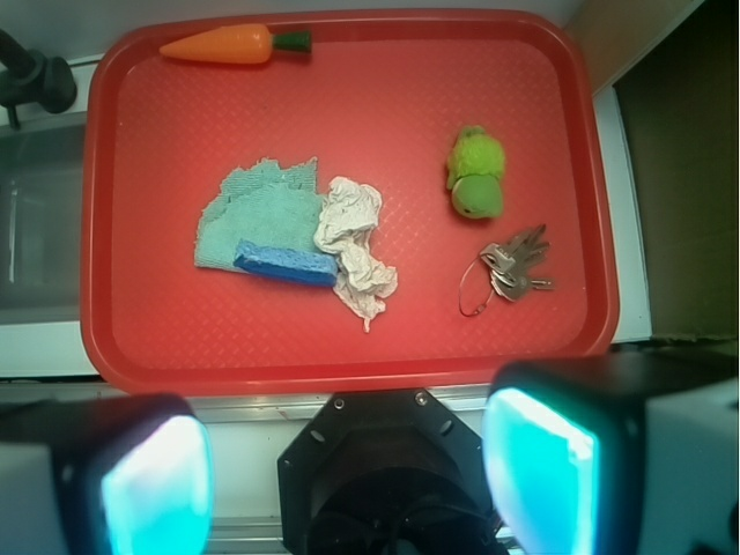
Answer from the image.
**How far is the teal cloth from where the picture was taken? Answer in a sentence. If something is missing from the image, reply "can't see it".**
As far as I can tell, the teal cloth is 0.294 m from the camera.

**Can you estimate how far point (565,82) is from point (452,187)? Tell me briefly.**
Going straight from point (452,187) to point (565,82) covers 0.144 m.

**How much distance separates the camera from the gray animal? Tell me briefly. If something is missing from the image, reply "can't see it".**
can't see it

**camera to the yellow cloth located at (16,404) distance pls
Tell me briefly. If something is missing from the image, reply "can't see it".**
can't see it

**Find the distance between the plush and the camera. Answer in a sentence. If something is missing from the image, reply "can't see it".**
Relative to the camera, the plush sits at a depth of 0.273 m.

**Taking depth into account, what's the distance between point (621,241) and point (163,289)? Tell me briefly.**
Point (621,241) and point (163,289) are 0.373 m apart.

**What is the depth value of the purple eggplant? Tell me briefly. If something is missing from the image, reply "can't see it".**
can't see it

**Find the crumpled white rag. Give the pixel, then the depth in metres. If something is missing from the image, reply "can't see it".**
(353,243), 0.275 m

